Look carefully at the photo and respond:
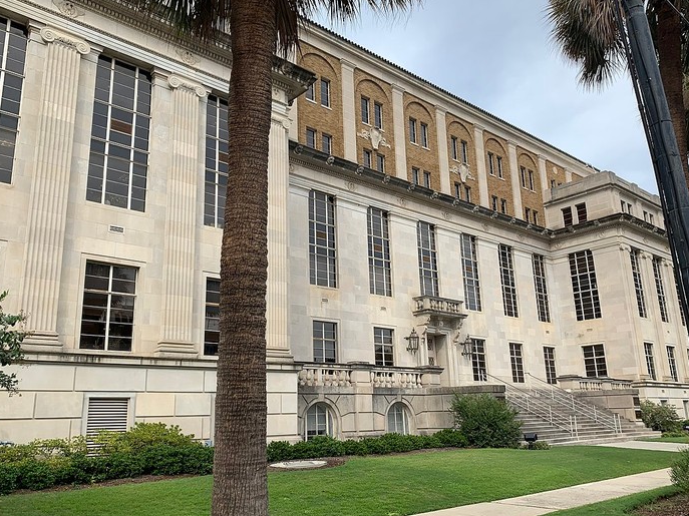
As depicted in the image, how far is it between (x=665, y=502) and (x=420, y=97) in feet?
109

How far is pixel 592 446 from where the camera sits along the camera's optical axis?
24.5 m

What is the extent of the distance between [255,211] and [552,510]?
876 centimetres

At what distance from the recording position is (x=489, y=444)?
78.2ft

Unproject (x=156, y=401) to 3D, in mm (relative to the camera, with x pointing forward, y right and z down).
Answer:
(18652, -6063, 4637)

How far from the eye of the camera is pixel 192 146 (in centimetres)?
2200

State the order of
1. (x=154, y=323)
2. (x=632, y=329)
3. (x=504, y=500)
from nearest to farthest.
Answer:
(x=504, y=500)
(x=154, y=323)
(x=632, y=329)

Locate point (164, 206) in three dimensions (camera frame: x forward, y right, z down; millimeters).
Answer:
(20958, -6497, -1850)

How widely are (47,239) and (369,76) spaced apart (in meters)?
24.9

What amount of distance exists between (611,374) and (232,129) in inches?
1578

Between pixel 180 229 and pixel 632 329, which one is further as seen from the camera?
pixel 632 329

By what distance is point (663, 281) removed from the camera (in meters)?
45.6

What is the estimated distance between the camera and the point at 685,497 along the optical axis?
11.9 meters

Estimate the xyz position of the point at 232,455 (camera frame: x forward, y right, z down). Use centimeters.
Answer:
(580, -113, 199)

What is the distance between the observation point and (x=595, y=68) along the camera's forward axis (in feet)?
49.8

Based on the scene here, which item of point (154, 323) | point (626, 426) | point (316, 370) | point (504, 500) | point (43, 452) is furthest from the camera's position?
point (626, 426)

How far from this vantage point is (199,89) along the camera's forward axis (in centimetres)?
2264

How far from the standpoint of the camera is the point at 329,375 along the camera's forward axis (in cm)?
2393

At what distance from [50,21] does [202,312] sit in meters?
11.0

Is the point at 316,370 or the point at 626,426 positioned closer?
the point at 316,370

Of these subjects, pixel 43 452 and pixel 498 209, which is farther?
pixel 498 209

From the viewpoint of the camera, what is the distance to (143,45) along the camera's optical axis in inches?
848

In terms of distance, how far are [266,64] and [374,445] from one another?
55.4 ft
